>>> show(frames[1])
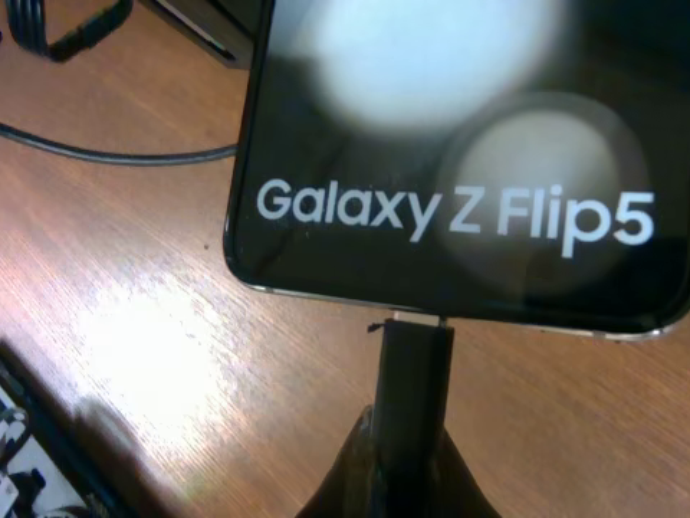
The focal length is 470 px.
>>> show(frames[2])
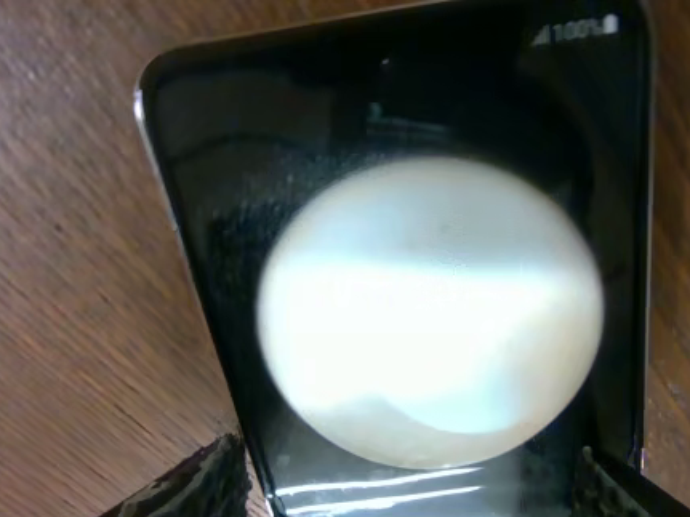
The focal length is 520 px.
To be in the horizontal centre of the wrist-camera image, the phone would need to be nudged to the left.
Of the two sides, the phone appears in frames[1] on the right.
